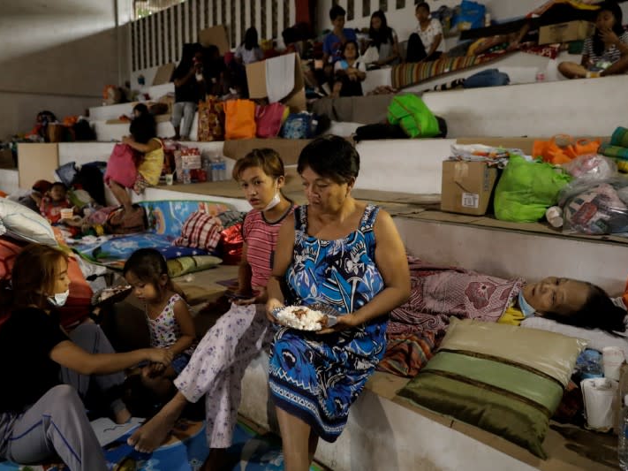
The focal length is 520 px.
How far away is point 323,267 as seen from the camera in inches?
66.9

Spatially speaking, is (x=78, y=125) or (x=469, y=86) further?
(x=78, y=125)

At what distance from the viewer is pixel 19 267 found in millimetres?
1737

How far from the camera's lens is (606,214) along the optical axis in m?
2.49

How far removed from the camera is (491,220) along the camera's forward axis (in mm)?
2953

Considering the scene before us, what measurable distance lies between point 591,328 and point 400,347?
83cm

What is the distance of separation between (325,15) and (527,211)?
20.0ft

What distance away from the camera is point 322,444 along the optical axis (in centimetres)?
187

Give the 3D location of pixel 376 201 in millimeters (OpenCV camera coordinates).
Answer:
(451, -248, 3755)

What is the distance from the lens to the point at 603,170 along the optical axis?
9.34 ft

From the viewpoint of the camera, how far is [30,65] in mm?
10709

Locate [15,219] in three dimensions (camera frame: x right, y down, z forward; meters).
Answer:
(-1.47, -0.08, 2.55)

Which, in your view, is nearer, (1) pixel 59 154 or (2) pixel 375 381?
(2) pixel 375 381

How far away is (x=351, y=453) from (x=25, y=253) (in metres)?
1.32

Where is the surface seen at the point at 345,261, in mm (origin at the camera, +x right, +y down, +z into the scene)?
(102, 82, 1674)

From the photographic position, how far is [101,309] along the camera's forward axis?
2769mm

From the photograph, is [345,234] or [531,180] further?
[531,180]

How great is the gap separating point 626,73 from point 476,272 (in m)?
2.16

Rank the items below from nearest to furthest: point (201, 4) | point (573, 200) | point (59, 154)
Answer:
1. point (573, 200)
2. point (59, 154)
3. point (201, 4)

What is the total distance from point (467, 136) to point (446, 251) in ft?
6.42

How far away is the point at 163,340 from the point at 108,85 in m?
11.0

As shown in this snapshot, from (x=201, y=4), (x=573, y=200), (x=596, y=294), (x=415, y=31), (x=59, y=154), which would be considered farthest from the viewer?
(x=201, y=4)

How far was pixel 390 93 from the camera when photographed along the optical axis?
536 centimetres
